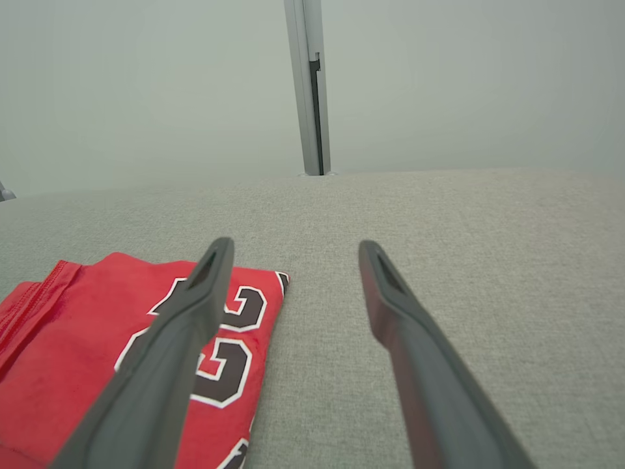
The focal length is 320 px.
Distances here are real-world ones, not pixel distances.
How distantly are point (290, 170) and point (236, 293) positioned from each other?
1.904 ft

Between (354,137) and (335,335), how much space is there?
1.894ft

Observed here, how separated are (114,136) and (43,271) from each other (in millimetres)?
602

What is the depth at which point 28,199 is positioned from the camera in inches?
20.93

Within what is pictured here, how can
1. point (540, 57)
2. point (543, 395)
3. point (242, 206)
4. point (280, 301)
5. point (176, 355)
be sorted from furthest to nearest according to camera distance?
point (540, 57), point (242, 206), point (280, 301), point (543, 395), point (176, 355)

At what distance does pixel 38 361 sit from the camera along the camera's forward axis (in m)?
0.19

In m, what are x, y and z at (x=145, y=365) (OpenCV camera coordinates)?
(-0.033, 0.026, 0.061)

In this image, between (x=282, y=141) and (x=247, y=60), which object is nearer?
(x=247, y=60)

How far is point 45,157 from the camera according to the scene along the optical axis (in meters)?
0.86

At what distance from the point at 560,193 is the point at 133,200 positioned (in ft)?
1.83

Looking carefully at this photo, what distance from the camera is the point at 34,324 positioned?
22.1 centimetres

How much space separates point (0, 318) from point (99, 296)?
7.4 centimetres

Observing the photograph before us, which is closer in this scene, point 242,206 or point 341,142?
point 242,206

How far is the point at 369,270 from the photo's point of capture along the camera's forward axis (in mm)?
94

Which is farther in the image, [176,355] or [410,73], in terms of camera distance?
[410,73]

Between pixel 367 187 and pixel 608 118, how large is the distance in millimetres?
579

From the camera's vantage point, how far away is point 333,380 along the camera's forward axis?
20.2 centimetres

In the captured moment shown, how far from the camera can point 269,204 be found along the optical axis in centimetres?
39.5

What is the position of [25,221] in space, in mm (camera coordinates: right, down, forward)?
(-428, -20, 442)

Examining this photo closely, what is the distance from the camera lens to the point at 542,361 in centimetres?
20.1

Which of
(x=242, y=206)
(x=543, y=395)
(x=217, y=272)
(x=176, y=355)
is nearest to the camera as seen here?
(x=176, y=355)

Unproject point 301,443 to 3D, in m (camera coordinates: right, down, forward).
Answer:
(-0.006, 0.117, 0.176)

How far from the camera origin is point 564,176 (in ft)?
1.37
